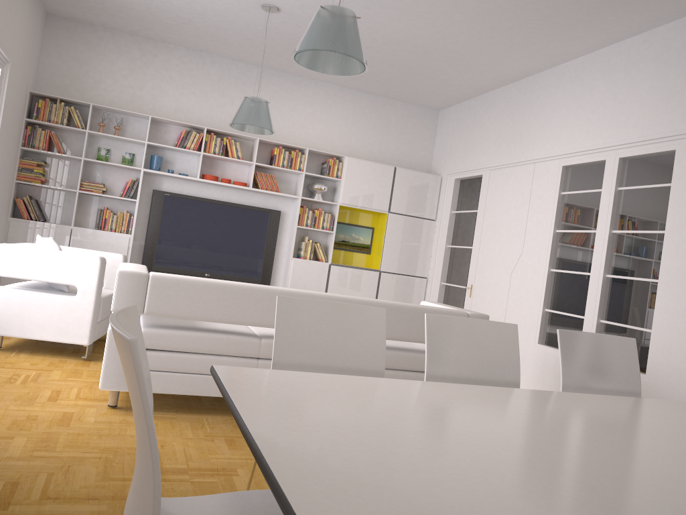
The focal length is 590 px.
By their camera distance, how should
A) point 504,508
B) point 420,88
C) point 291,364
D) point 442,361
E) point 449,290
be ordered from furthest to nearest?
point 449,290
point 420,88
point 442,361
point 291,364
point 504,508

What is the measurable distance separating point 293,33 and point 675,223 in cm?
430

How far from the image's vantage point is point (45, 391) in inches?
148

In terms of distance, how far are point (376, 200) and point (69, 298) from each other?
4491mm

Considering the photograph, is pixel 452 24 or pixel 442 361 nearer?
pixel 442 361

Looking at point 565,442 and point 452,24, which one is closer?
point 565,442

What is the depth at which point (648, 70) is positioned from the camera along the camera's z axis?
17.1 ft

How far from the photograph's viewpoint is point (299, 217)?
7.91 metres

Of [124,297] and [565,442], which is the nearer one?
[565,442]

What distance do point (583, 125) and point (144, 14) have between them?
4.91 metres

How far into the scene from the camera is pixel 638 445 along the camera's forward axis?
162cm

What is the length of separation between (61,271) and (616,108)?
5050 millimetres

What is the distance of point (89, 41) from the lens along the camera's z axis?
7.30 meters

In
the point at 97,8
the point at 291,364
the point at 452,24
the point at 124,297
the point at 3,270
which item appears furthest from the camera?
the point at 97,8

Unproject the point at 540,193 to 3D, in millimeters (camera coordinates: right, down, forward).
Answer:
(2122, -552, 6367)

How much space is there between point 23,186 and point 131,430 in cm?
487

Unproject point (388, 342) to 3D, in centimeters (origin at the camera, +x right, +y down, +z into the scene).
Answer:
(34, 74, 452)

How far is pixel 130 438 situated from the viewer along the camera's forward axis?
3.15m

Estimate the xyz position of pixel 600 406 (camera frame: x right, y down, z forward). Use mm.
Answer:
(913, 572, 2105)

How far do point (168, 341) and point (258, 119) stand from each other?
281 centimetres

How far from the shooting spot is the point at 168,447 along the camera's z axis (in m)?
3.10

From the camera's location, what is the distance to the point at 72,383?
4.03m

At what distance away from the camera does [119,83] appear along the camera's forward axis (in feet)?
24.4
